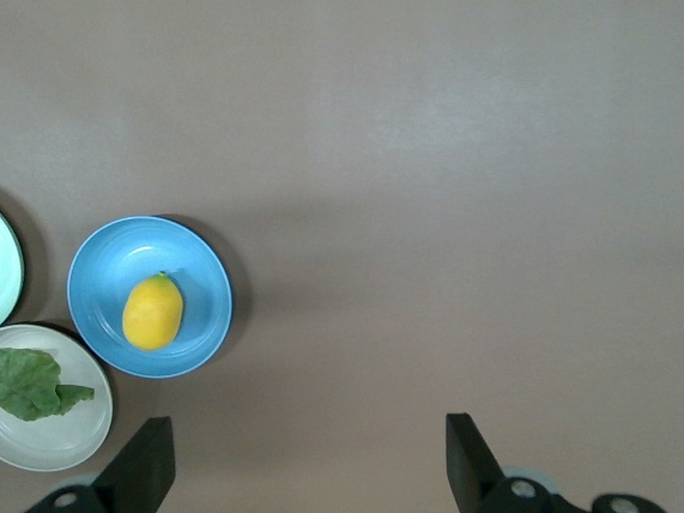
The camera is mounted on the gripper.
camera to the surface at (280, 428) distance pls
Measure in m.
About 0.588 meters
How far does the surface at (80, 255) sit from the surface at (595, 209), in m?
About 0.590 meters
How far from the surface at (377, 288) is the surface at (22, 357), in m?
About 0.447 meters
Camera-to-surface at (539, 207) range, in m?
About 0.520 meters
Please tell me the depth of the surface at (22, 357) as seen from the camera. Measure in m.
About 0.568 meters
